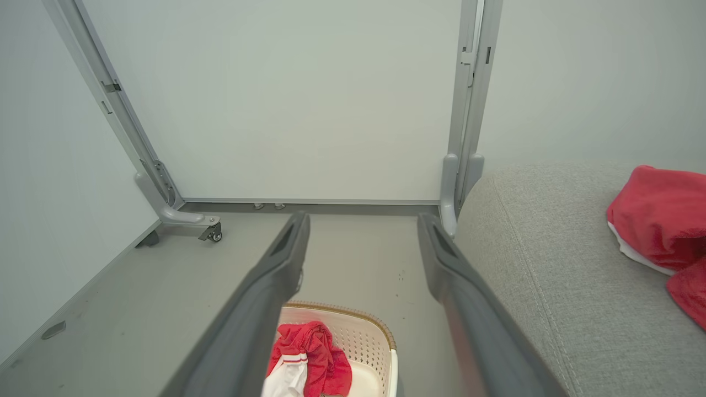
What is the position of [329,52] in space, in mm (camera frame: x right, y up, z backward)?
(-63, 417, -671)

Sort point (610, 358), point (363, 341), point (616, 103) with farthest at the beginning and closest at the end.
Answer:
1. point (616, 103)
2. point (363, 341)
3. point (610, 358)

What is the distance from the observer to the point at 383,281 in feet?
2.45

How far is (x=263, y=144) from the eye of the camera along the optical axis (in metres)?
0.85

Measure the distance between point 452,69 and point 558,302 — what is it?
59.1cm

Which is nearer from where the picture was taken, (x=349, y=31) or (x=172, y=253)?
(x=349, y=31)

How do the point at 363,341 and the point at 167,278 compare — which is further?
the point at 167,278

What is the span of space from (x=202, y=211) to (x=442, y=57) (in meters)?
1.03

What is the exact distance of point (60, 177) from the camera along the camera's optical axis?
639mm

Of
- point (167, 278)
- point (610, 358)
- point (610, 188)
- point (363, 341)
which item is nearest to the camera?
point (610, 358)

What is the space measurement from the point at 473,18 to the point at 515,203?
1.516 ft

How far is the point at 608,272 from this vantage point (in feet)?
0.86

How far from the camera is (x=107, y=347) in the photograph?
25.64 inches

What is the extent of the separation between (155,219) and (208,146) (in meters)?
0.33

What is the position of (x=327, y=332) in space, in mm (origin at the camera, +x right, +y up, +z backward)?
(-53, -228, -531)

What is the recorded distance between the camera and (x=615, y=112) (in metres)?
0.64

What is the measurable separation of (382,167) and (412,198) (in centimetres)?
15.0

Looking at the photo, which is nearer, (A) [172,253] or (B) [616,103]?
(B) [616,103]

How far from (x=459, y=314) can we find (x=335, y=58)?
2.459 ft

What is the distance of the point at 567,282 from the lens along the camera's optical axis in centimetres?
27.4

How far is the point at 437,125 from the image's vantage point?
0.73m

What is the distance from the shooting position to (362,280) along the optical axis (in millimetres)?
758

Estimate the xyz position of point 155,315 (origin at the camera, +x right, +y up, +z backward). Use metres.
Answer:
(-0.552, -0.270, -0.722)
